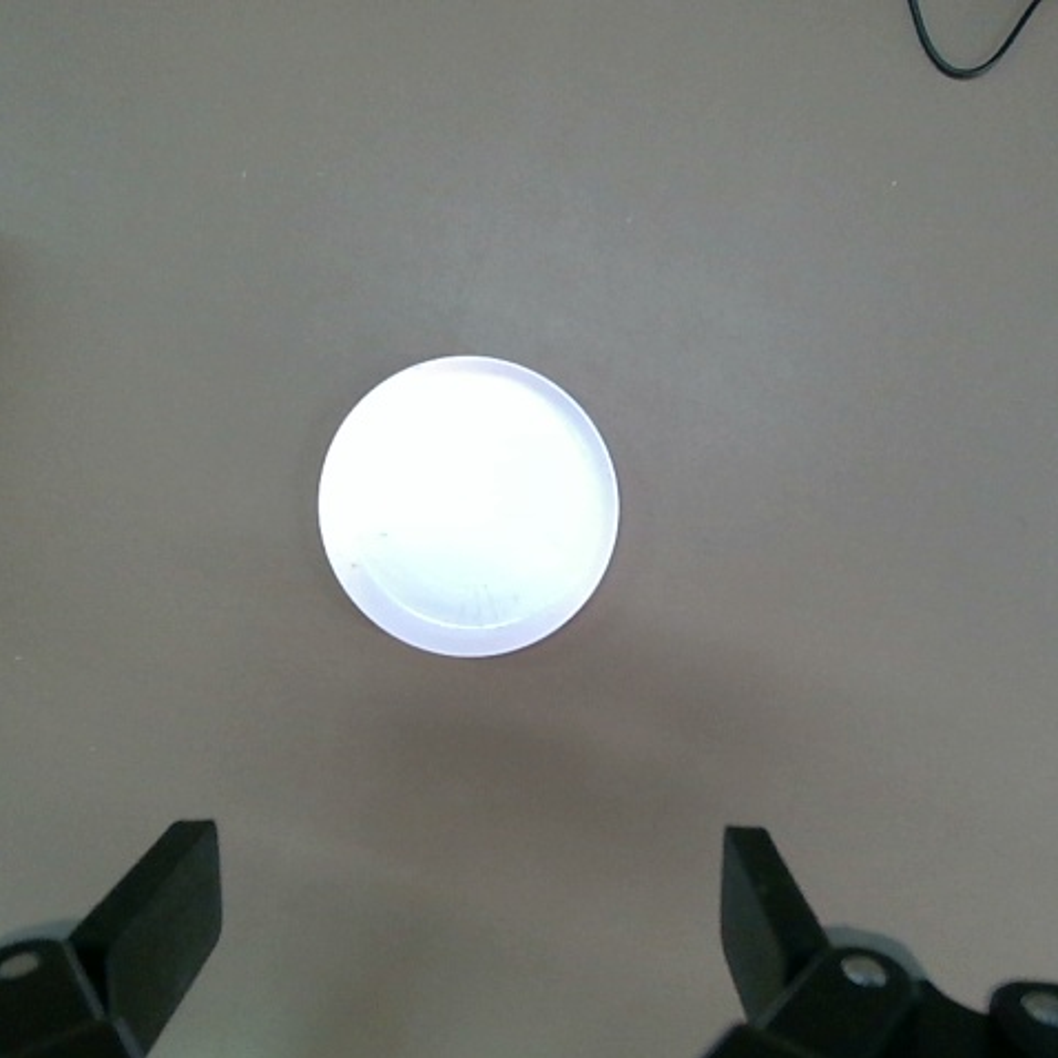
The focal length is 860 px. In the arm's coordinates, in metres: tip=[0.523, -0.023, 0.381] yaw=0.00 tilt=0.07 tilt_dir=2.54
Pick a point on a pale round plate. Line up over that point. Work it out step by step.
Pale round plate: pixel (468, 505)
Going straight down, the gripper lands at: (544, 581)
Error right in the picture ≈ -0.048 m
Error up in the picture ≈ 0.048 m
Picture right, in the arm's axes = (cos(yaw), sin(yaw)) = (cos(0.00), sin(0.00)) = (1.000, 0.000)
Picture up, in the arm's axes = (-sin(yaw), cos(yaw)) = (0.000, 1.000)
Move = error right × picture right + error up × picture up = -0.048 × (1.000, 0.000) + 0.048 × (0.000, 1.000) = (-0.048, 0.048) m
Target = tip + move = (0.523, -0.023) + (-0.048, 0.048) = (0.475, 0.025) m
Distance to move = √((-0.048)² + 0.048²) = 0.068 m
Lined up before the move (within 0.02 m)? 0.068 ≥ 0.02, so no
